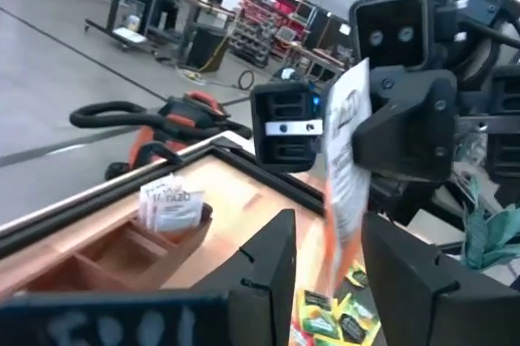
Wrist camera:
Estimate the white sachet @ column 174, row 206's real width, not how big it looks in the image.
A) 5.8 centimetres B) 13.2 centimetres C) 19.8 centimetres D) 8.7 centimetres
A) 5.8 centimetres
What is the distance between the camera and the wooden tray @ column 111, row 251?
A) 18.2 centimetres B) 38.4 centimetres C) 80.9 centimetres
B) 38.4 centimetres
Please tell me the depth of the white sachet @ column 174, row 206 as seen from the camera.
A) 8.9 centimetres B) 19.2 centimetres C) 89.1 centimetres D) 41.4 centimetres
D) 41.4 centimetres
